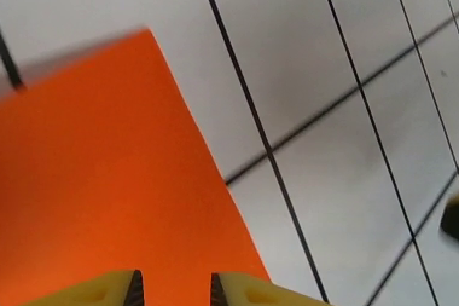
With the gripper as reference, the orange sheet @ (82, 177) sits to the left.
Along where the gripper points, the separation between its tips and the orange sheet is 0.06 metres.
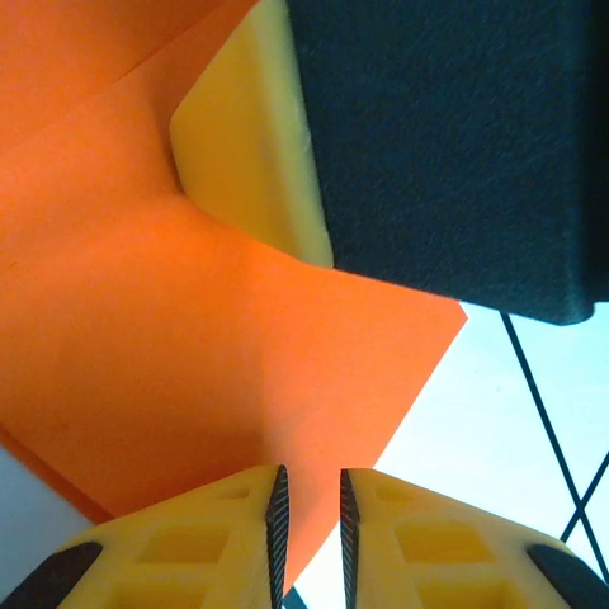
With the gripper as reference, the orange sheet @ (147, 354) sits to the left.
